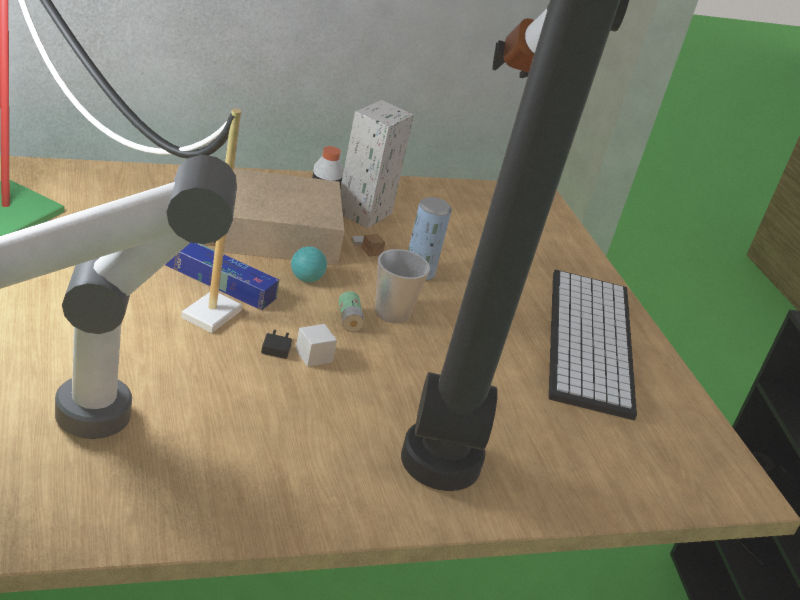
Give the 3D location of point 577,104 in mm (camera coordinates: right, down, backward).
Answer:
(174, -192, -1043)

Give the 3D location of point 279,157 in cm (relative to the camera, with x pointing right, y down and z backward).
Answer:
(-24.0, -28.4, -211.9)

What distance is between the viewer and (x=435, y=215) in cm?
168.1

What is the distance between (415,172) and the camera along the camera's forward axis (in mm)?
2223

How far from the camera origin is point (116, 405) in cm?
131.4

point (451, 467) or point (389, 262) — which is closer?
point (451, 467)

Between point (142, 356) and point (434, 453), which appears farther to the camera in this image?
point (142, 356)

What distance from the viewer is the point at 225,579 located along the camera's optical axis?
2367 millimetres

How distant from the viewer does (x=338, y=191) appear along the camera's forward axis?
71.20 inches

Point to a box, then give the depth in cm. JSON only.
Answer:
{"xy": [374, 162], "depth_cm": 179.7}

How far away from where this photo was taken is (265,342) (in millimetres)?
1509

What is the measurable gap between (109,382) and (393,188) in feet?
2.435

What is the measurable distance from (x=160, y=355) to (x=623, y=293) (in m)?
0.800

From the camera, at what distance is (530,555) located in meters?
2.612

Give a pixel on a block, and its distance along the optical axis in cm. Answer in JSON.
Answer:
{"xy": [373, 244], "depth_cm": 177.4}

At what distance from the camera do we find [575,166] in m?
2.988

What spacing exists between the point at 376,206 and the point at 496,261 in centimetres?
71.6

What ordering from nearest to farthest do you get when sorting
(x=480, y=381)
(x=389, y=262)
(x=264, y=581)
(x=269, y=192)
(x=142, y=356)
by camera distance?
(x=480, y=381)
(x=142, y=356)
(x=389, y=262)
(x=269, y=192)
(x=264, y=581)

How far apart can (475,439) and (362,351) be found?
0.999 feet
